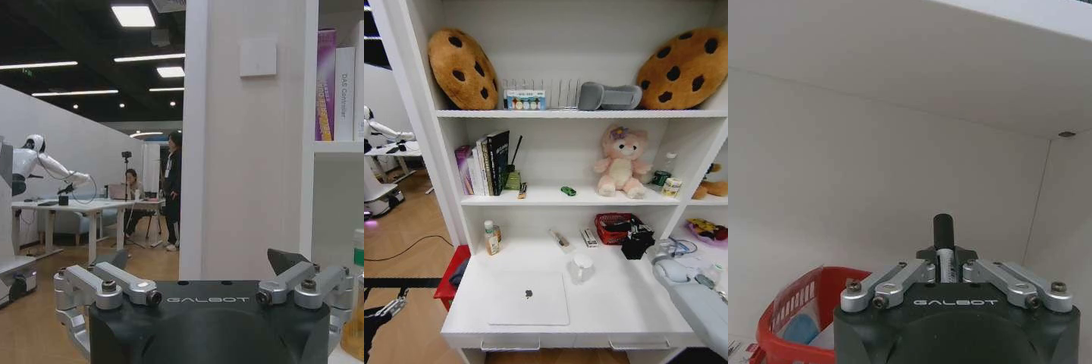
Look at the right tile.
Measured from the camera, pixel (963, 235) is 38 cm away.
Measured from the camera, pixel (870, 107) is 38 cm away.
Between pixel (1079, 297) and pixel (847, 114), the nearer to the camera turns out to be pixel (1079, 297).
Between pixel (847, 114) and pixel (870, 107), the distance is 3 cm.
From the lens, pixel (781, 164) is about 38 cm away.
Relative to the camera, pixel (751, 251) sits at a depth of 39 cm.
